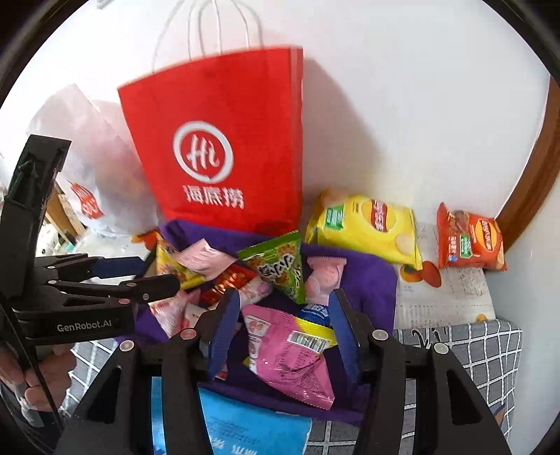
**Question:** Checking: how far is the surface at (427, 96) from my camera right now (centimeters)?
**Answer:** 20.7

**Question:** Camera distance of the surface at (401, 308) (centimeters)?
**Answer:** 25.5

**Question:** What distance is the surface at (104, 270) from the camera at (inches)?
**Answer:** 5.9

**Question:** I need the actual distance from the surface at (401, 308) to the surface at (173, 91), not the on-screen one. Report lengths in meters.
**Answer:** 0.390

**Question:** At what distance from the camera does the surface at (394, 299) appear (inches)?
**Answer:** 9.6

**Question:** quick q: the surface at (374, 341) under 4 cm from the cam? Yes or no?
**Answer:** No.

